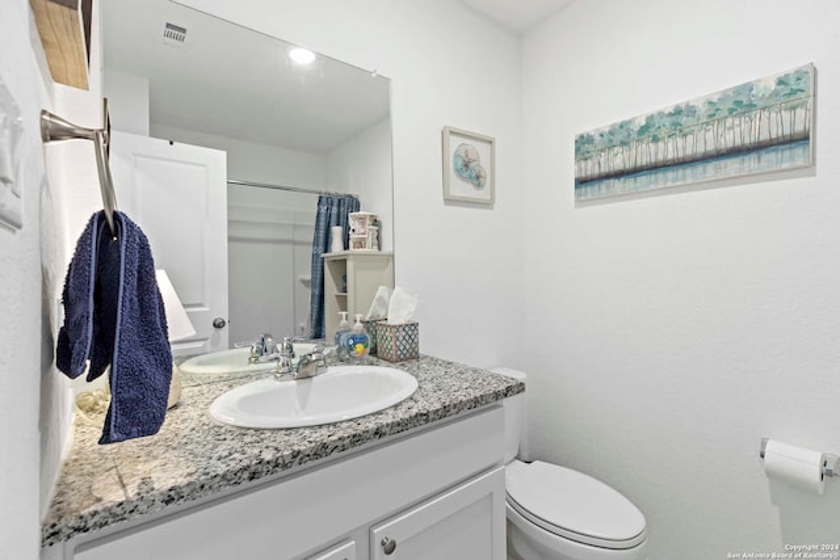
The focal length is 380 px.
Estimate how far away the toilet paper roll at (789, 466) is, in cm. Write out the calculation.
Endpoints: (762, 457), (824, 474)
True span: about 18.7 cm
Span in pixels = sqrt((824 - 762)^2 + (474 - 457)^2) = 64 px
Depth = focal length * true span / span in pixels = 380 * 18.7 / 64 = 111.0 cm
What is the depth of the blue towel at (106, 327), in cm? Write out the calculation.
Endpoints: (93, 213), (129, 440)
True span: about 33.8 cm
Span in pixels = sqrt((129 - 93)^2 + (440 - 213)^2) = 230 px
Depth = focal length * true span / span in pixels = 380 * 33.8 / 230 = 55.8 cm
